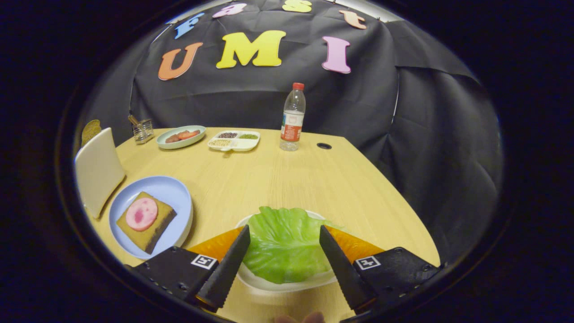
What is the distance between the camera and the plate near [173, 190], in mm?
205 mm.
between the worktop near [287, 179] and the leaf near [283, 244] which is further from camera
I think the worktop.
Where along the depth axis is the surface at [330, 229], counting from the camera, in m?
About 0.133 m from the camera.
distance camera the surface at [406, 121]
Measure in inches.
It's 21.9 in away.
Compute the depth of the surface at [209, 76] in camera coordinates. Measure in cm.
I'd say 52.8 cm.
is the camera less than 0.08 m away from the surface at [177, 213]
nope
